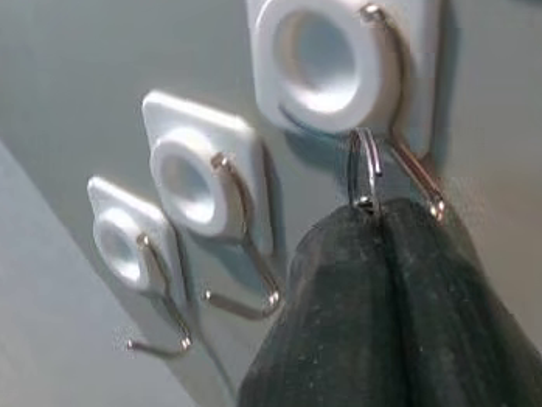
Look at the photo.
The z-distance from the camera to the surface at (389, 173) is 12.6 centimeters.
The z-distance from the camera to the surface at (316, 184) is 14.5 centimeters.
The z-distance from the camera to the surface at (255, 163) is 15.6 centimeters.
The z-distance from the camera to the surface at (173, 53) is 16.1 centimeters.
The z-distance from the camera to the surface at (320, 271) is 7.6 centimeters.
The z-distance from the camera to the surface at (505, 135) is 10.4 centimeters.
